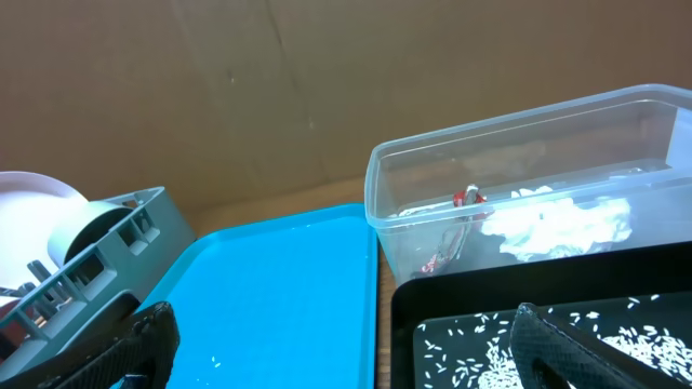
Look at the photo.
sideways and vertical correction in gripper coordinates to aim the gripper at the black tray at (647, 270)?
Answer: right: 228 millimeters / down: 91 millimeters
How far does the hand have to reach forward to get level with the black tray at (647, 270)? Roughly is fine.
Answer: 144 millimeters
